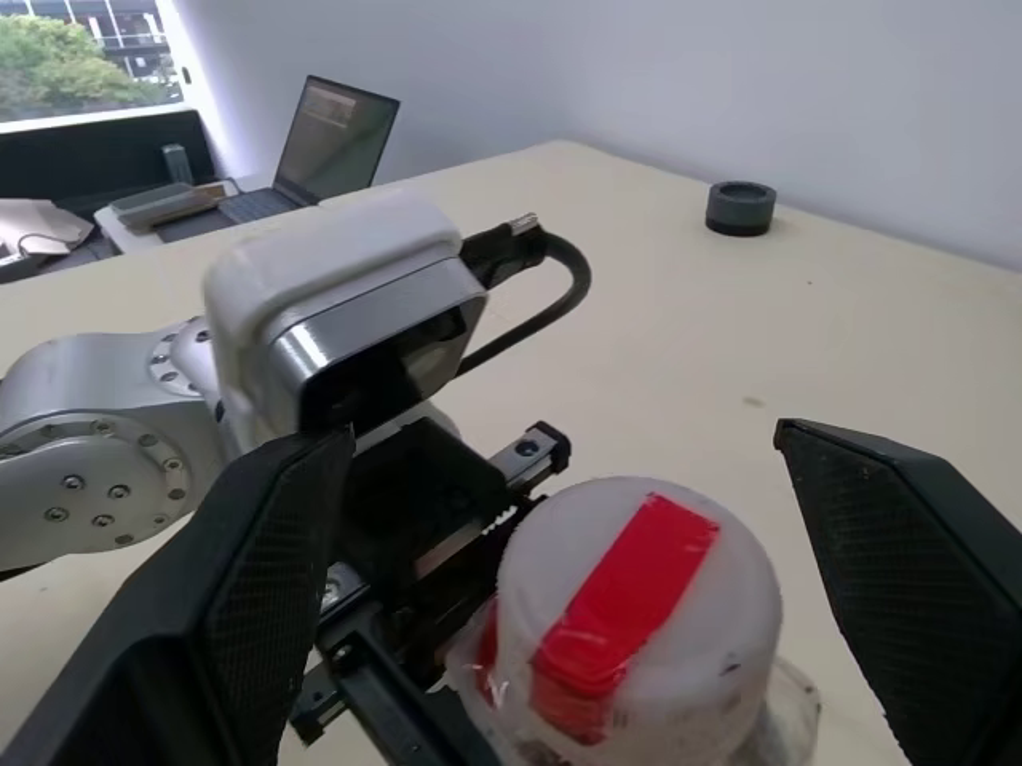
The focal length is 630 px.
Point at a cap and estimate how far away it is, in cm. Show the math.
Position in the image: (639, 615)
Edges: (499, 611), (776, 633)
Apparent span = sqrt((776 - 499)**2 + (633 - 611)**2) = 278 px
Actual span ~ 3.9 cm
Distance from the camera = focal length * actual span / apparent span = 630 * 3.9 / 278 = 8.8 cm
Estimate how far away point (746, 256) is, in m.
0.584
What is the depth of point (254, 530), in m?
0.066
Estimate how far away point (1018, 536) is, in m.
0.065
